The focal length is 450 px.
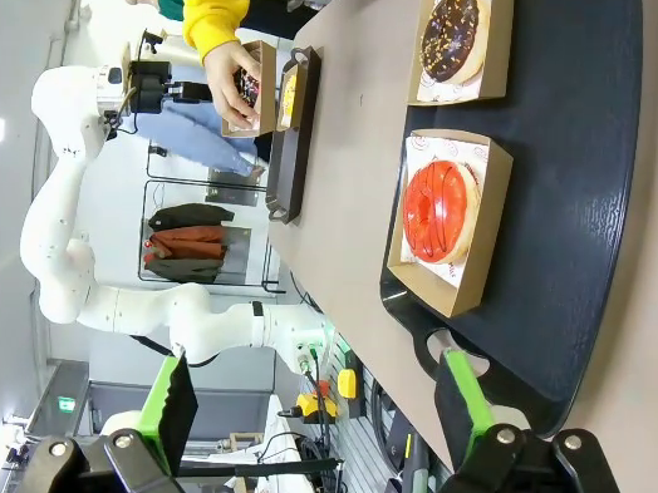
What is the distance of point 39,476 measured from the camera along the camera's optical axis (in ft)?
0.24

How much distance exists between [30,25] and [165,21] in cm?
147.0

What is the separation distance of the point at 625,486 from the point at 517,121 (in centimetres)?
28.0

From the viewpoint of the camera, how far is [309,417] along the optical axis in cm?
104.8

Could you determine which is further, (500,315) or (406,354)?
(406,354)

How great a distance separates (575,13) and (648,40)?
2.86 inches

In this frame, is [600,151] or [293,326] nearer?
[600,151]

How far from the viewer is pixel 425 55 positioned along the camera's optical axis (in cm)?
41.7

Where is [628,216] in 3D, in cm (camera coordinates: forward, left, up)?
(23.7, -18.4, 1.7)

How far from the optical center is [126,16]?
12.560 feet

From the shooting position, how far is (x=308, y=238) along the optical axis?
88.2 centimetres

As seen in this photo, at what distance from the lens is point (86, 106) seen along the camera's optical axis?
62.3 centimetres

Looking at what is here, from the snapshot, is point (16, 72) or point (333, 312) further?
point (16, 72)

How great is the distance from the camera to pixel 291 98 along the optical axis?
0.95 m

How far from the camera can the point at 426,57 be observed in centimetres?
41.2

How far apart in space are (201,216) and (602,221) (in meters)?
4.25

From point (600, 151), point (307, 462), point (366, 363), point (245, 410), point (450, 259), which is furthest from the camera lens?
point (245, 410)

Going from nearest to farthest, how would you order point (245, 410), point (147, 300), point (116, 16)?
point (147, 300)
point (116, 16)
point (245, 410)

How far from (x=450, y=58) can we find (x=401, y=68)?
0.19 metres

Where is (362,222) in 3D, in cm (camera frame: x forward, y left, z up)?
(64.1, -4.7, 3.4)

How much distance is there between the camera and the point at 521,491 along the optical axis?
8.9cm

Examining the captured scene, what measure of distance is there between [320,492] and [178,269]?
349.8cm

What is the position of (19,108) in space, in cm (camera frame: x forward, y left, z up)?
(296.5, 249.9, 111.9)
